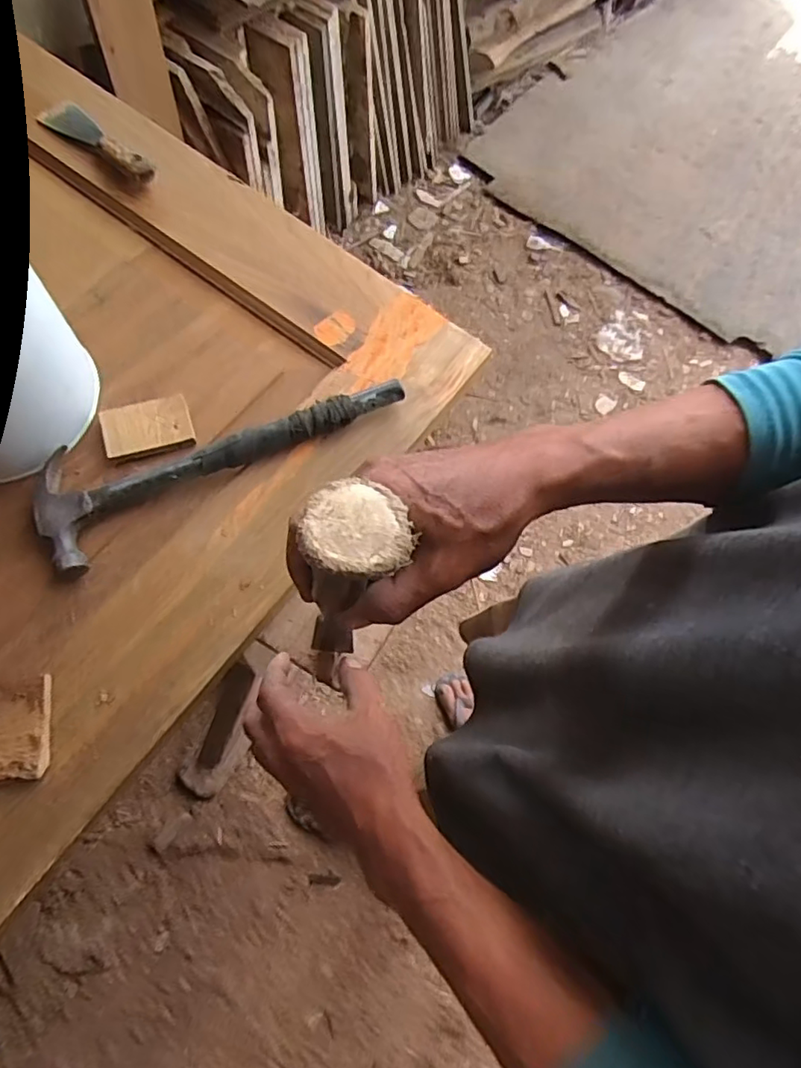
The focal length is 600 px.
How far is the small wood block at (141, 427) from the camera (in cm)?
55.3
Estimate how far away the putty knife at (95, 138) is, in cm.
65.1
